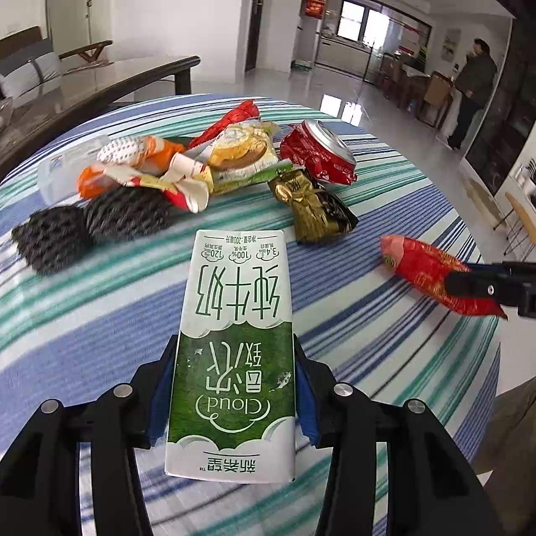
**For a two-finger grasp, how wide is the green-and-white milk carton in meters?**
0.048 m

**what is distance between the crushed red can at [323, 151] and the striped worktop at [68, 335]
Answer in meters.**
0.249 m

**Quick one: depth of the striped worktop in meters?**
0.140 m

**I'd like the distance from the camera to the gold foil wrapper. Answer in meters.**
0.192 m

